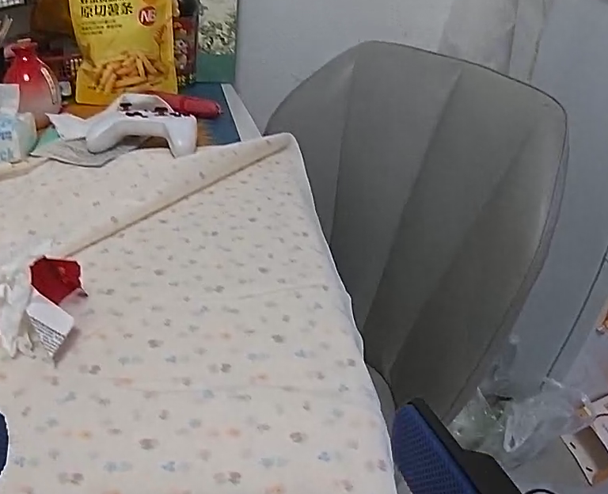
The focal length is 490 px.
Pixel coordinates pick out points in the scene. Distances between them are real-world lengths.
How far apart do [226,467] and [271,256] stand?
22.4cm

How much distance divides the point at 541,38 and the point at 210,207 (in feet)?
3.08

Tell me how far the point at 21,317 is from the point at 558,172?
1.816ft

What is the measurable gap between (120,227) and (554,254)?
103.1 centimetres

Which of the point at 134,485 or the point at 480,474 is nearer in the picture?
the point at 480,474

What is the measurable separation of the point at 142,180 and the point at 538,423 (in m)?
0.96

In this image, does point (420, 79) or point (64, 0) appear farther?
point (64, 0)

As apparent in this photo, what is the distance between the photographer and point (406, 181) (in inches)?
27.48

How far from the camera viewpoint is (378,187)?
72.1 cm

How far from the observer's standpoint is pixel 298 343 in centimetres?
35.2

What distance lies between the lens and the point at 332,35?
106.8cm

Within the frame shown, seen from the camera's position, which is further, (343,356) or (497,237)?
(497,237)

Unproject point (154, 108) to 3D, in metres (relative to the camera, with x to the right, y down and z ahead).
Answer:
(-0.214, -0.208, 0.676)

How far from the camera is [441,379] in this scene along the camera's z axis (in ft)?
1.95

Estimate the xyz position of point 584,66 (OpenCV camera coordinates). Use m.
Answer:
(0.651, -0.396, 0.908)

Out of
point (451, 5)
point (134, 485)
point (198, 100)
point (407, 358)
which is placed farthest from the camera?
point (451, 5)

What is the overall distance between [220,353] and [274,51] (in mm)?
892

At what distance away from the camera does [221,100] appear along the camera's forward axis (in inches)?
34.44

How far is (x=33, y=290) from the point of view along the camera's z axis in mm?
300

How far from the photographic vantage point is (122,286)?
15.11 inches

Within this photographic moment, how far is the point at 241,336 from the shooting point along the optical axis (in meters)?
0.35

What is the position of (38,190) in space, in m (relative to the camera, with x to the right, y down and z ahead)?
(-0.306, -0.069, 0.504)

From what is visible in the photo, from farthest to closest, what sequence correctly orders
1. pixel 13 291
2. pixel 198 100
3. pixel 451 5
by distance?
1. pixel 451 5
2. pixel 198 100
3. pixel 13 291
